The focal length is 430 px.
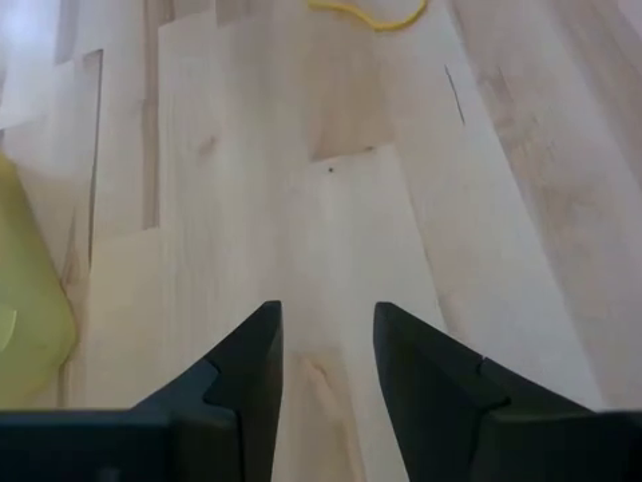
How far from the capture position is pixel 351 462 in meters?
0.171

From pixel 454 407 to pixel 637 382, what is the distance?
0.137 meters

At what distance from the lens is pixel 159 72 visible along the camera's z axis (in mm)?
276

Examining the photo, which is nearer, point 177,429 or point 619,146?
point 177,429

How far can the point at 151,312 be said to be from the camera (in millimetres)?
214

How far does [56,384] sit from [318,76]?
0.707 ft

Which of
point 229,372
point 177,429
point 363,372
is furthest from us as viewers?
point 363,372

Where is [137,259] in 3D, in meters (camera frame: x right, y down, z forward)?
(-0.100, 0.010, 0.227)

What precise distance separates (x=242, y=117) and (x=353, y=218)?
93 mm

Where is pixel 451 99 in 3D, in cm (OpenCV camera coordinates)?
(6.4, -7.0, 22.1)

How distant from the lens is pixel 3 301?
17.2 centimetres

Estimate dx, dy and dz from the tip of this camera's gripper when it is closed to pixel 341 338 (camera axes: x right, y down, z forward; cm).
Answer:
(0.7, 2.2, 8.0)

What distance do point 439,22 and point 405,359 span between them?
21.6cm

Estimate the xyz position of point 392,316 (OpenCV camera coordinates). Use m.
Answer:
(0.015, 0.017, 0.096)

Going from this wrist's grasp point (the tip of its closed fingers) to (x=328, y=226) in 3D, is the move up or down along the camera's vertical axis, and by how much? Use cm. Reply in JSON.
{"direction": "up", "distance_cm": 2.7}

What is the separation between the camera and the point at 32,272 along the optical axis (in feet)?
0.690

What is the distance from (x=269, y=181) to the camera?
0.227 m

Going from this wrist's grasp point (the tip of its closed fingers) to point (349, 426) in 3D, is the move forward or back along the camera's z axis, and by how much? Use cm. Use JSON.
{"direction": "forward", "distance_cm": 6.6}

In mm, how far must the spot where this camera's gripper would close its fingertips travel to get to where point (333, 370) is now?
83

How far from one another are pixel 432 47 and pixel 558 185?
9.9 cm

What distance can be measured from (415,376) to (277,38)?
0.239 metres

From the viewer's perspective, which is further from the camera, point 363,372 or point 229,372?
point 363,372

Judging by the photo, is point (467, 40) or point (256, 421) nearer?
point (256, 421)

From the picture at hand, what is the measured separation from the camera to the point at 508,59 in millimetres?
222

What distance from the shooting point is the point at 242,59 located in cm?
26.3

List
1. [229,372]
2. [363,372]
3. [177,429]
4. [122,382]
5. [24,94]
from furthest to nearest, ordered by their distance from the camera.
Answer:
[24,94]
[122,382]
[363,372]
[229,372]
[177,429]

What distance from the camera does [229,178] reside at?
23.3 cm
